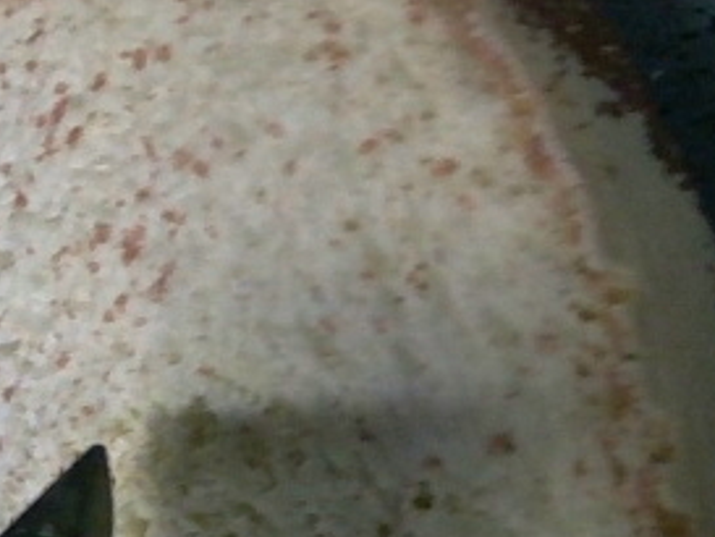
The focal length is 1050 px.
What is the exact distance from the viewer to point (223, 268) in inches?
3.66

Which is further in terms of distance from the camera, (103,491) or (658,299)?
(103,491)

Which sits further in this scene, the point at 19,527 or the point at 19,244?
the point at 19,244

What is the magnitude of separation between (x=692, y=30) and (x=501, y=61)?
0.030 meters

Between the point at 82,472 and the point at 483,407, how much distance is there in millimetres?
38

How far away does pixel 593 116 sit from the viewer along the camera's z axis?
0.074 m

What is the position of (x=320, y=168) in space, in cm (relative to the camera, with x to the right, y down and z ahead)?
(-0.3, -0.8, 8.4)

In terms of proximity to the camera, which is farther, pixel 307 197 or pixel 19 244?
pixel 19 244

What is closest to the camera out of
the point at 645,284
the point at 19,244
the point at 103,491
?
the point at 645,284

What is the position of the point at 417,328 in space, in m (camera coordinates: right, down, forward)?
(0.004, 0.005, 0.080)

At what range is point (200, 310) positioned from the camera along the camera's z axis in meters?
0.095

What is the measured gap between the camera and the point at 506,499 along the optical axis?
0.076m

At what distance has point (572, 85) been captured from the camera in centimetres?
7.5

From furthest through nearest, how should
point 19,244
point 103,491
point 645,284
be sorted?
1. point 19,244
2. point 103,491
3. point 645,284

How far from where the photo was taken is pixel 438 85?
0.251ft

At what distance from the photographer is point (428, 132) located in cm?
7.8

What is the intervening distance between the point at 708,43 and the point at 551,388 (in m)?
0.040

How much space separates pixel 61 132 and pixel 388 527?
5.3 cm

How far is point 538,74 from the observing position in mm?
74

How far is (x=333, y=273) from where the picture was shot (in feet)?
0.278

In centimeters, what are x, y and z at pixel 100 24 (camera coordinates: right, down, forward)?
(-2.5, -2.4, 10.1)

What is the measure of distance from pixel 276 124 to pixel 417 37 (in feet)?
0.052
